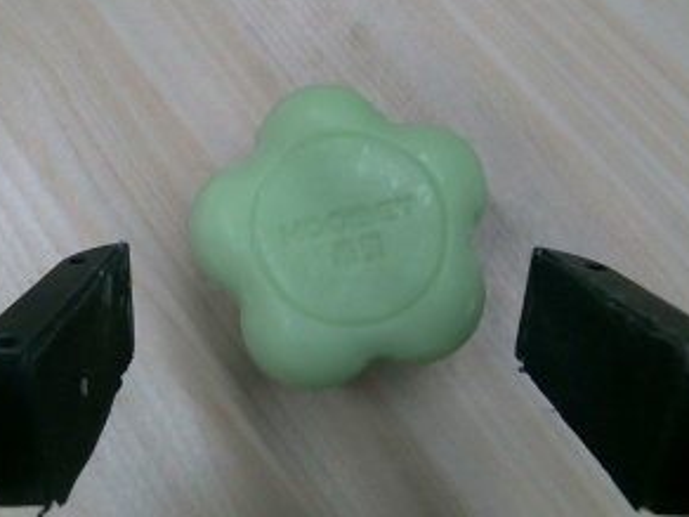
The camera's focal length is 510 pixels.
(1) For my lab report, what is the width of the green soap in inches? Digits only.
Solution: 2.2
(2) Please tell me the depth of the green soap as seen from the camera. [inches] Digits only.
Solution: 4.0
